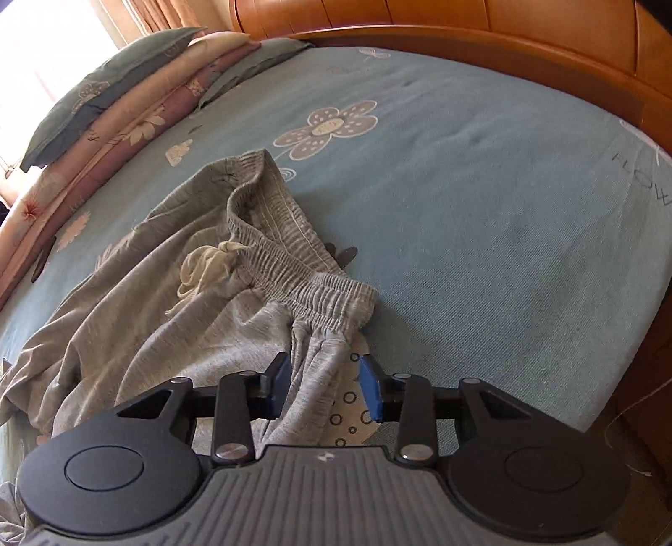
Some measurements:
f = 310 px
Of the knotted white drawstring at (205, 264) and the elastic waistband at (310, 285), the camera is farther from the knotted white drawstring.
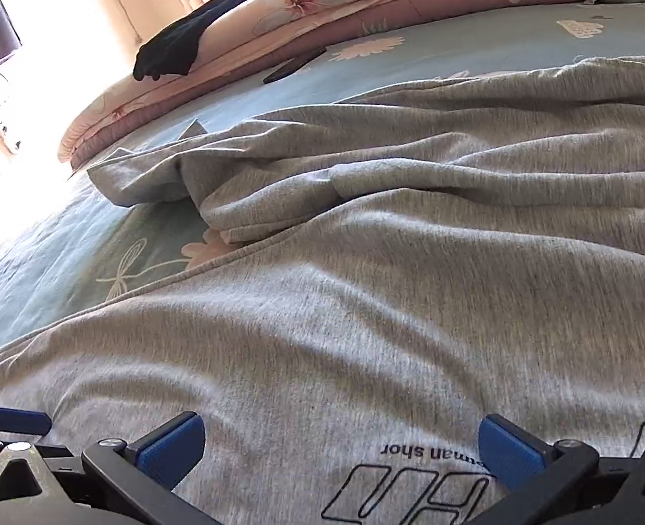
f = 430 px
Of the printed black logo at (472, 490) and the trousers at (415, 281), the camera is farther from the trousers.
